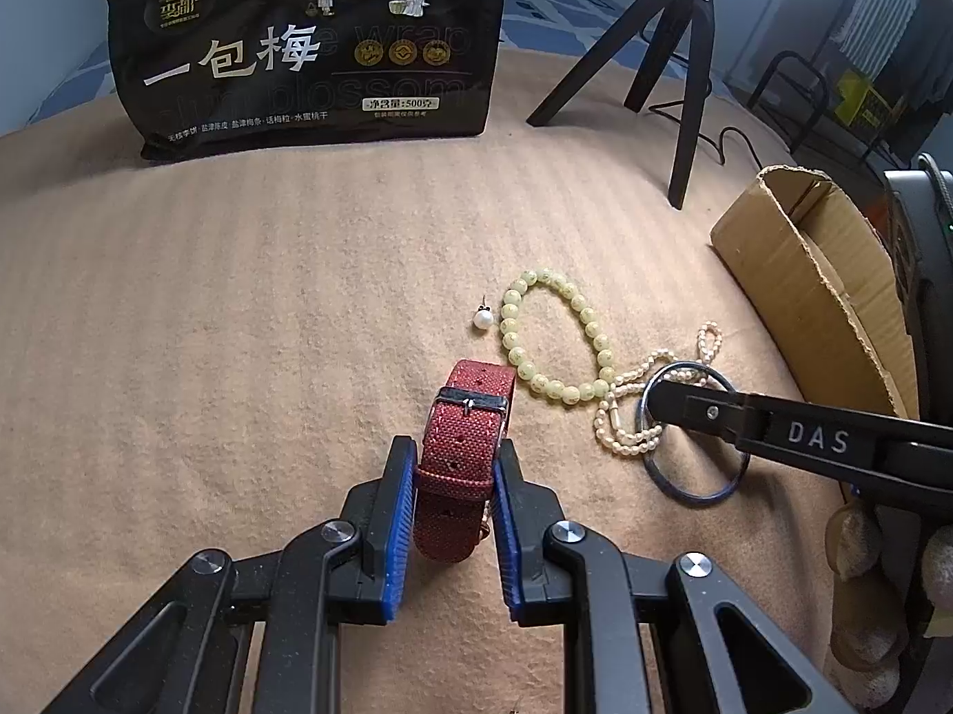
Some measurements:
Answer farther or closer: relative to the camera, which way must the small white pearl earring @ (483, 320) move to reach the red woven-strap watch? Answer: Closer
Does the red woven-strap watch measure narrower than 0.04 m? Answer: Yep
